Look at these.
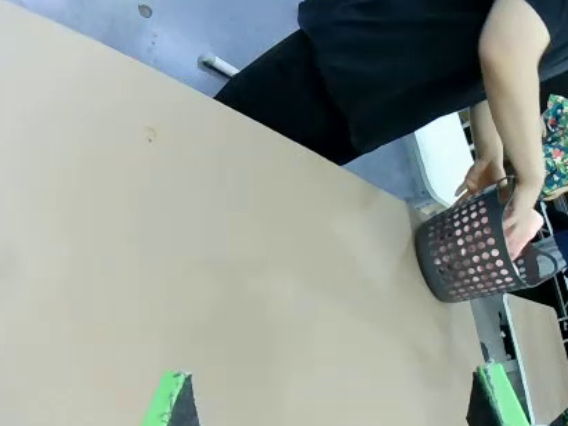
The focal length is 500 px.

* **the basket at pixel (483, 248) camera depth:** 92 cm
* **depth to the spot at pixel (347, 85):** 81 cm
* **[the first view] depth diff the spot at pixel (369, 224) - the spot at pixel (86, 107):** 41 cm
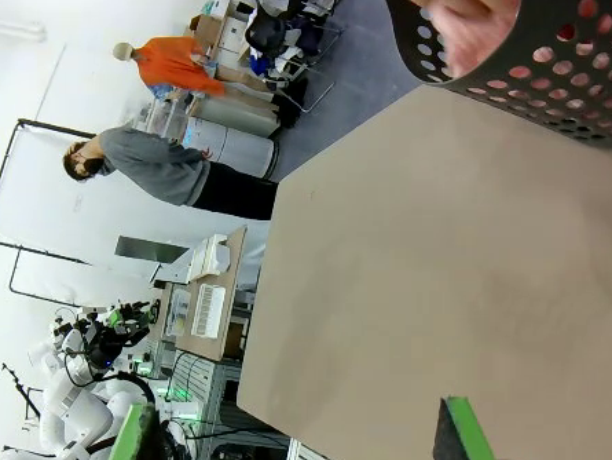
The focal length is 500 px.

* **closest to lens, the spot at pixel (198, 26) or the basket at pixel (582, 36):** the basket at pixel (582, 36)
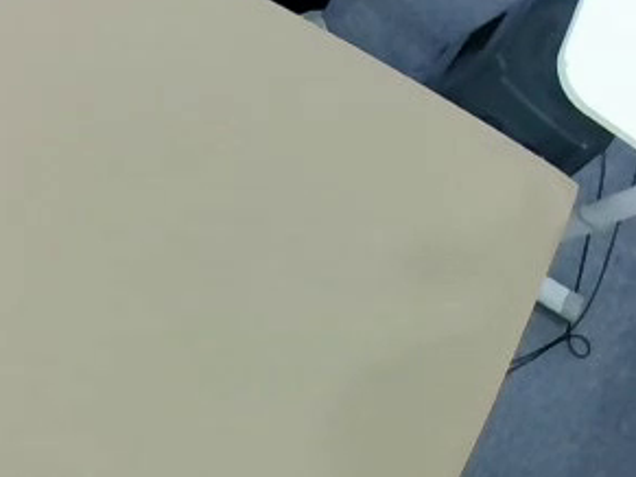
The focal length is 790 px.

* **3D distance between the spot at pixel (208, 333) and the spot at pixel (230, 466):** 12 cm
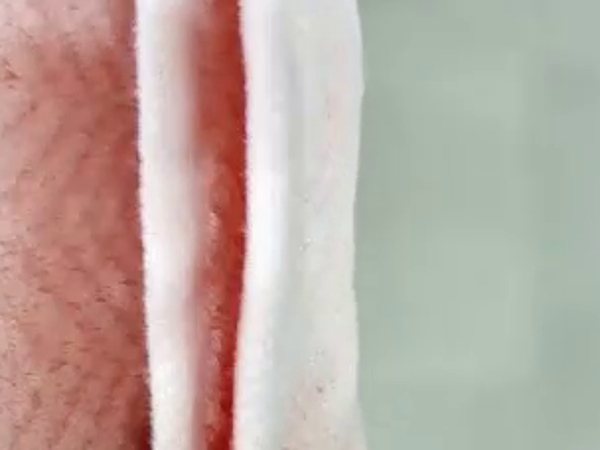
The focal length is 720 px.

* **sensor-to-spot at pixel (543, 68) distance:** 48 cm
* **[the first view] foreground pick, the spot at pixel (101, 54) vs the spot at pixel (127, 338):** the spot at pixel (127, 338)
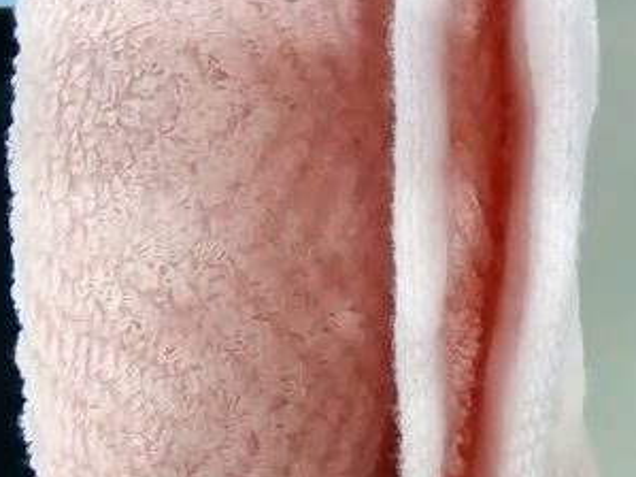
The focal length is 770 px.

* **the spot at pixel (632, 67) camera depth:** 47 cm
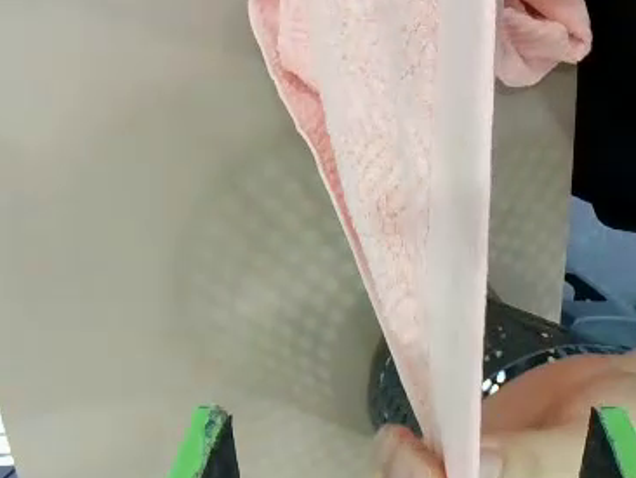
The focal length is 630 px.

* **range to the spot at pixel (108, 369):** 56 cm
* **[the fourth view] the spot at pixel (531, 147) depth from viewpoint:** 48 cm
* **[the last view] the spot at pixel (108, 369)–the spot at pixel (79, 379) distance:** 3 cm
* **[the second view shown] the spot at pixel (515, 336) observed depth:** 47 cm
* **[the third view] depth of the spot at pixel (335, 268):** 70 cm
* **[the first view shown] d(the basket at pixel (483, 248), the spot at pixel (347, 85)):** 41 cm
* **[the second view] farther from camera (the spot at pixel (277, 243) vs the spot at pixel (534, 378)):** the spot at pixel (277, 243)
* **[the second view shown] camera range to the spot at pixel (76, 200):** 396 cm
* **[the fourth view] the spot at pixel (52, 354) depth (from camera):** 12 cm
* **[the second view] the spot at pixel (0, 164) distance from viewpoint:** 392 cm
